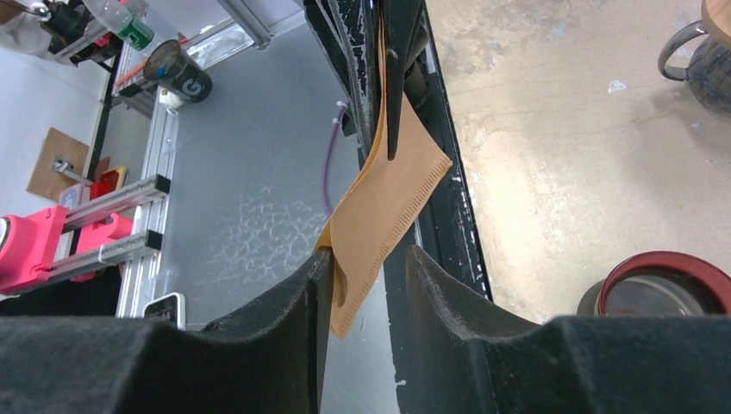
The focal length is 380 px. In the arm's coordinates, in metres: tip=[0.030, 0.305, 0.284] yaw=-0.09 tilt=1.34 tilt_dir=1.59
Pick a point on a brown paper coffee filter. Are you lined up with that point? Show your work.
Brown paper coffee filter: at (417, 163)
Spot straight below the gripper: (380, 259)
Gap right in the image ≈ 0.015 m
Gap up in the image ≈ 0.049 m
Image right, in the arm's axes = (cos(yaw), sin(yaw)) = (cos(-0.09), sin(-0.09)) = (0.996, -0.090)
Image up, in the arm's axes = (-sin(yaw), cos(yaw)) = (0.090, 0.996)
Move = gap right * image right + gap up * image up = 0.015 * (0.996, -0.090) + 0.049 * (0.090, 0.996) = (0.019, 0.047) m
New position = tip + move = (0.030, 0.305) + (0.019, 0.047) = (0.049, 0.352) m
Length of the move = sqrt(0.019^2 + 0.047^2) = 0.051 m
Lined up (within 0.02 m)? 0.051 >= 0.02, so no
